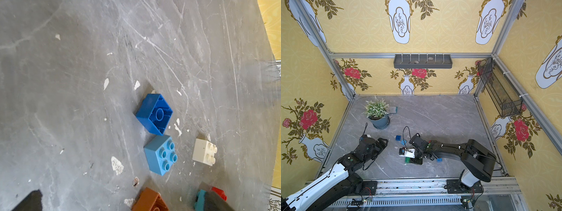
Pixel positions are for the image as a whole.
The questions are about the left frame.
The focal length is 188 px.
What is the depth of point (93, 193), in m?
0.18
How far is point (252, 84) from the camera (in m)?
0.48
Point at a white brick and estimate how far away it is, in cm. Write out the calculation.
Pixel: (204, 151)
Edge pixels: (193, 149), (214, 154)
Apparent size = sqrt((214 - 193)**2 + (154 - 149)**2) = 22 px
True size ~ 3.4 cm
Distance from the camera = focal length * true size / apparent size = 188 * 3.4 / 22 = 29.1 cm
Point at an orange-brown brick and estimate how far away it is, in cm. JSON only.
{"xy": [151, 210], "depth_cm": 20.3}
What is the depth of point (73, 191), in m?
0.17
